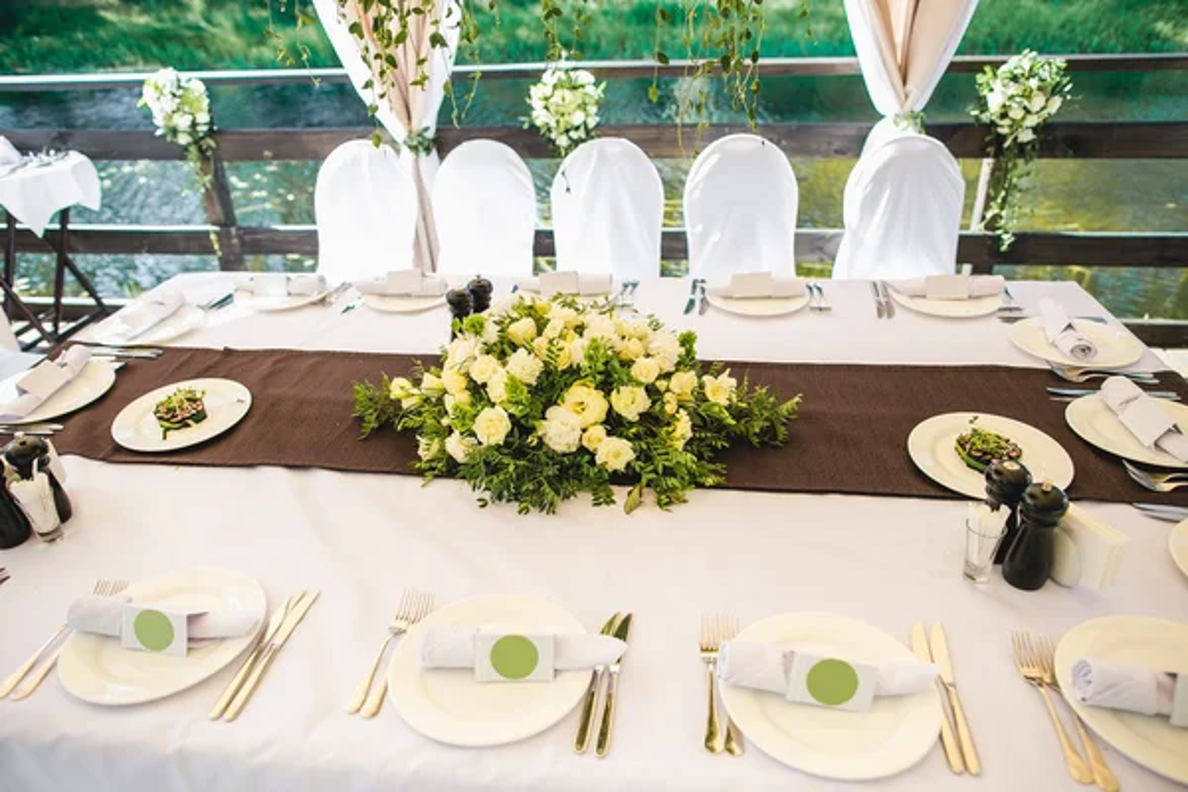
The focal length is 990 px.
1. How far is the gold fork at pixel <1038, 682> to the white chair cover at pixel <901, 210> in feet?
5.7 ft.
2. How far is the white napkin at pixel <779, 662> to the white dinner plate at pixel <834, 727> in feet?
0.3 ft.
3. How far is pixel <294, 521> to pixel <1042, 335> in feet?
4.7 ft.
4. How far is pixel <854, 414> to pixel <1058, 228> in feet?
7.6 ft.
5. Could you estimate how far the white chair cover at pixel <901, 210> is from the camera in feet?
8.7 ft.
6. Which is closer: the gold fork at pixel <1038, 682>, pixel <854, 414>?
The gold fork at pixel <1038, 682>.
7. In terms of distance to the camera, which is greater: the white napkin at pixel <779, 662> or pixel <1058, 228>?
Pixel <1058, 228>.
